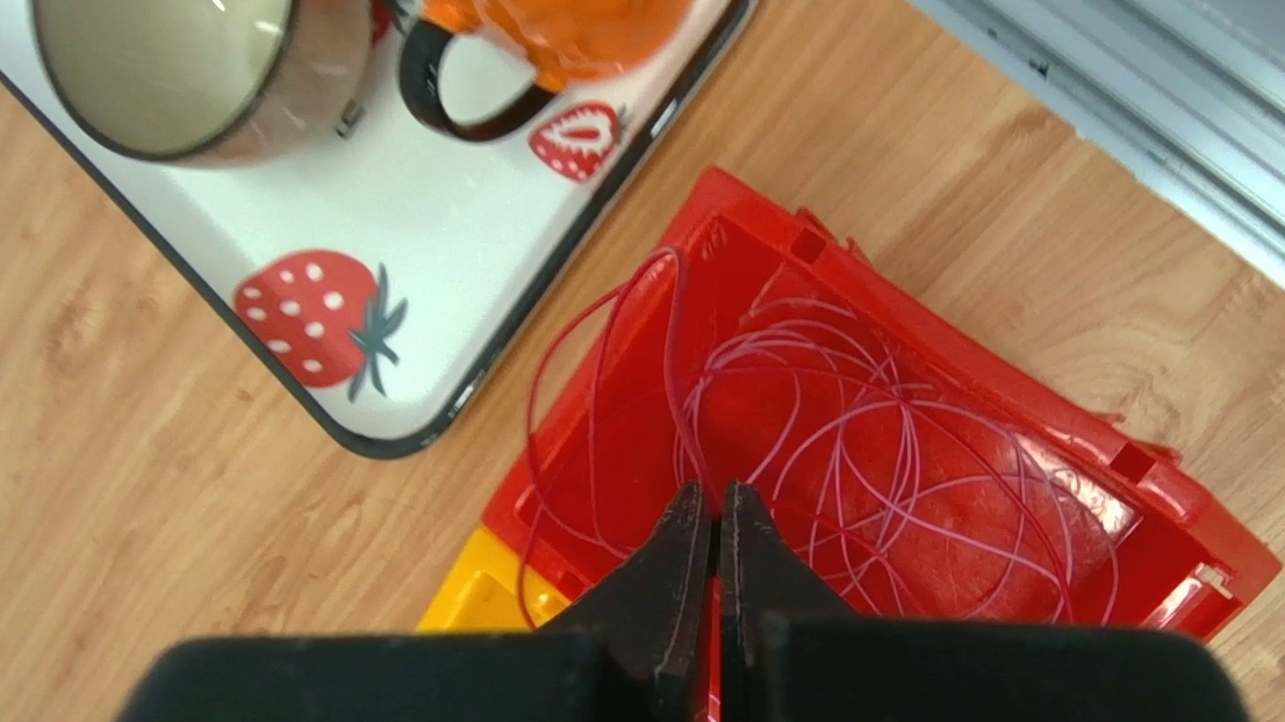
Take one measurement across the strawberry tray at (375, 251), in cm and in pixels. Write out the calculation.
True size ≈ 15.9 cm
Edges: (367, 77), (367, 454)
Size in pixels = 454 − 77 = 377 px
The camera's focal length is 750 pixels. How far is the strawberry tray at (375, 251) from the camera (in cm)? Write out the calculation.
Distance from the camera = focal length × true size ÷ size in pixels = 750 × 15.9 ÷ 377 = 31.6 cm
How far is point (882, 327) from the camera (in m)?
0.181
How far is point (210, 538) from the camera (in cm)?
35.7
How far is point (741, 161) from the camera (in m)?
0.269
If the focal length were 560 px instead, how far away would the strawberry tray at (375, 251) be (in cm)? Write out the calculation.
Distance from the camera = focal length × true size ÷ size in pixels = 560 × 15.9 ÷ 377 = 23.6 cm
